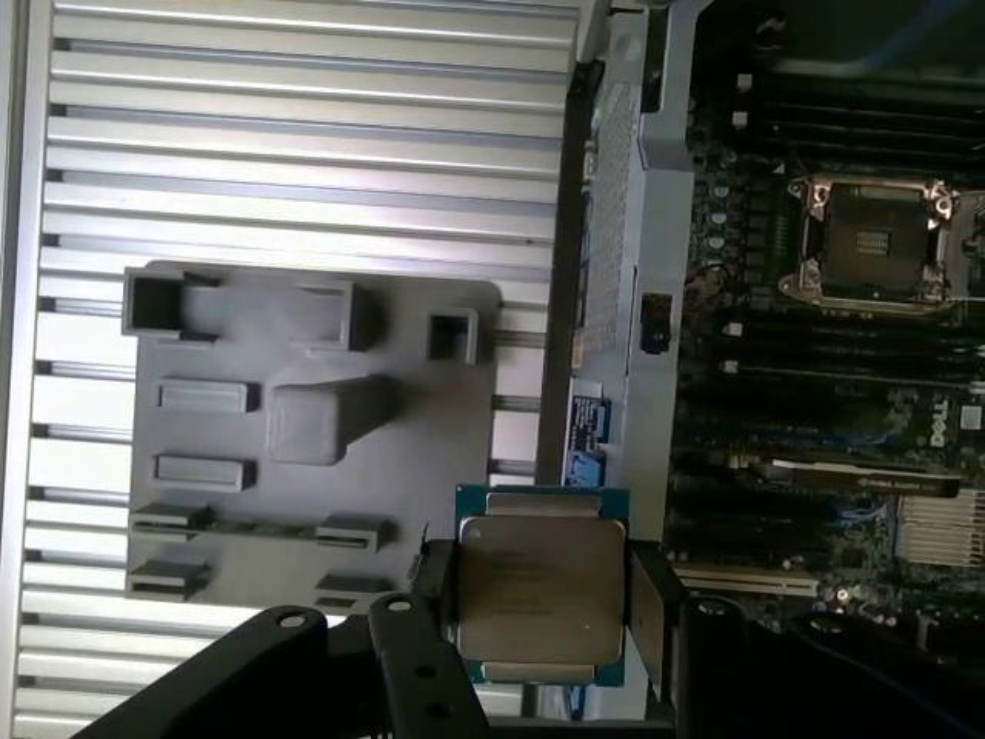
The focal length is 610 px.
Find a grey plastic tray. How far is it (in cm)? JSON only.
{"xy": [313, 416], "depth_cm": 23.0}
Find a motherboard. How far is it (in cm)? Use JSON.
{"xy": [842, 291], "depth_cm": 34.6}
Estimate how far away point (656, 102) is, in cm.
21.4
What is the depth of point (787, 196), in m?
0.345
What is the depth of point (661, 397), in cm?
20.0
